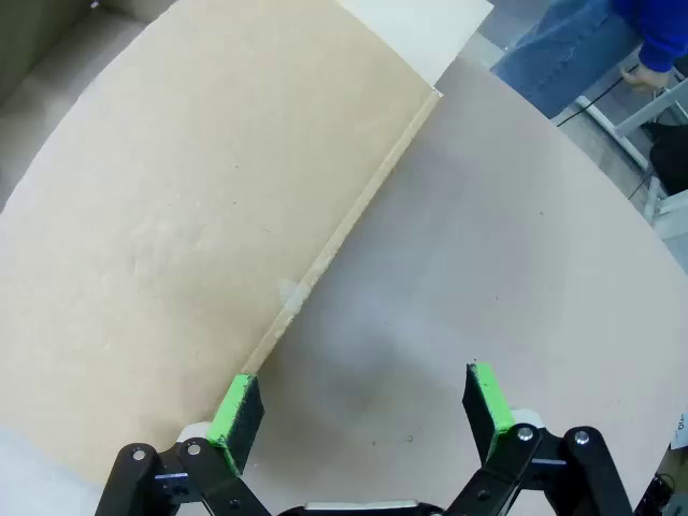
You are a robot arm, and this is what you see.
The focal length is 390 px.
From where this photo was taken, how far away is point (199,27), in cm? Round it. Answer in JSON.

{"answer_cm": 13}

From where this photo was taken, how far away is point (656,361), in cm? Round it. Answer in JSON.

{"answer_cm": 29}

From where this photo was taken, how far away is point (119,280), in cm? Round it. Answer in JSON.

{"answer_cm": 13}

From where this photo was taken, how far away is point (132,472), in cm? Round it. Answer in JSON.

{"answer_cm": 8}

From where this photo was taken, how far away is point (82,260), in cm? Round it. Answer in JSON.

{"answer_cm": 12}

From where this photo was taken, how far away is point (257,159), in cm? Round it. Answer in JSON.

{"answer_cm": 15}

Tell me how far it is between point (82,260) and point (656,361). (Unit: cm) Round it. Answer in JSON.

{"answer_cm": 45}

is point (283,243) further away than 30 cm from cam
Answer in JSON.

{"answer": false}

